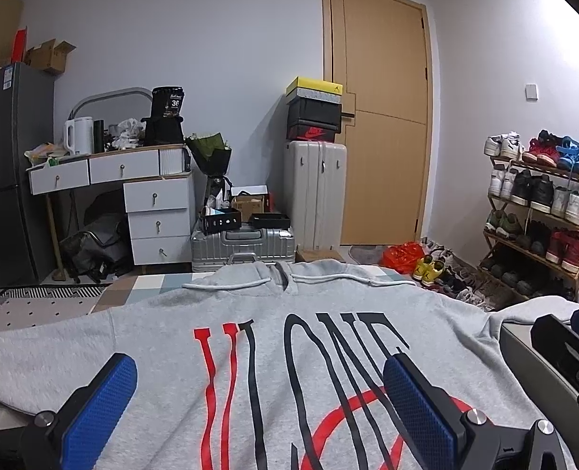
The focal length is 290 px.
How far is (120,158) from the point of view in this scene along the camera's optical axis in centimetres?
123.2

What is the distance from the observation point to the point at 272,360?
35.9 cm

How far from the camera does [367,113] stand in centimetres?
188.4

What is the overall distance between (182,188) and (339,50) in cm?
141.8

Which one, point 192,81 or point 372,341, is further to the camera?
point 192,81

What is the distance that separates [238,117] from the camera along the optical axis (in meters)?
1.726

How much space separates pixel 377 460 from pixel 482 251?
1842 mm

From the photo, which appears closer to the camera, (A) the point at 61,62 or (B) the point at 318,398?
(B) the point at 318,398

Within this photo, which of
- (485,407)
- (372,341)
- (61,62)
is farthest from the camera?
(61,62)

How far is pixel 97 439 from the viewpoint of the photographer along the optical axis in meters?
0.060

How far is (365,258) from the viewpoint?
190.1 centimetres

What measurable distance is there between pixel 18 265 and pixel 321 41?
240.9 cm

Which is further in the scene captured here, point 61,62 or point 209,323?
point 61,62

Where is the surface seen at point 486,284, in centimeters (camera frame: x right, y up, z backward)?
(117.8, -24.6, -142.6)

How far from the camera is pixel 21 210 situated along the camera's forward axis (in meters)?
1.122

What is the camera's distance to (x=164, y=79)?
1.534 metres

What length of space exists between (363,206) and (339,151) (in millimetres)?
748

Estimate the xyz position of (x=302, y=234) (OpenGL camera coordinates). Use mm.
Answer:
(67, 4, -1530)

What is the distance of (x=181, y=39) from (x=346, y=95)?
3.753 feet

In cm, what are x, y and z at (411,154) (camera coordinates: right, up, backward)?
(93.9, 63.5, -204.6)

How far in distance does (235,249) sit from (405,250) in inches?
42.89

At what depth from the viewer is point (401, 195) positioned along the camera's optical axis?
6.971ft

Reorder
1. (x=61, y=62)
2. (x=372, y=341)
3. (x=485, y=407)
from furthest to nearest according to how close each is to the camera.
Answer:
1. (x=61, y=62)
2. (x=372, y=341)
3. (x=485, y=407)
